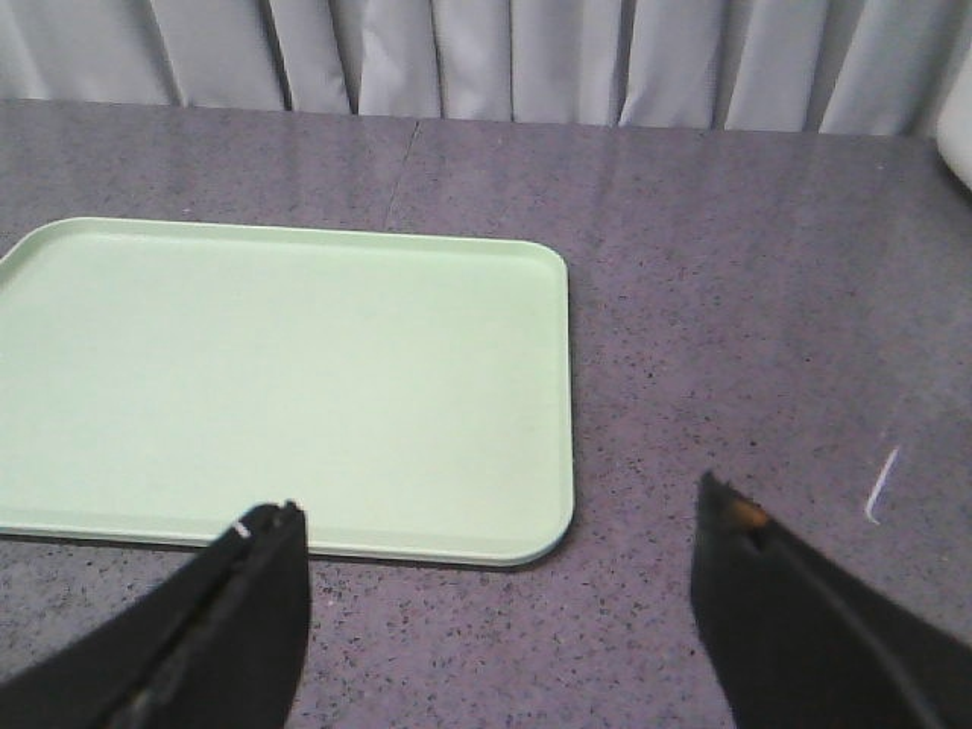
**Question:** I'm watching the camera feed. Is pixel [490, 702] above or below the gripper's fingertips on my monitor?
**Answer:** below

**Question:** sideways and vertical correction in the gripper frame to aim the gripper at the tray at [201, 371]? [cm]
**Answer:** 16.6 cm left and 9.4 cm down

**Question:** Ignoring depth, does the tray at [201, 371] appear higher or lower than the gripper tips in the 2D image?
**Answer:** higher

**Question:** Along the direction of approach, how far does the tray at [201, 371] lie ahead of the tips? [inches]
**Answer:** 11.8 in

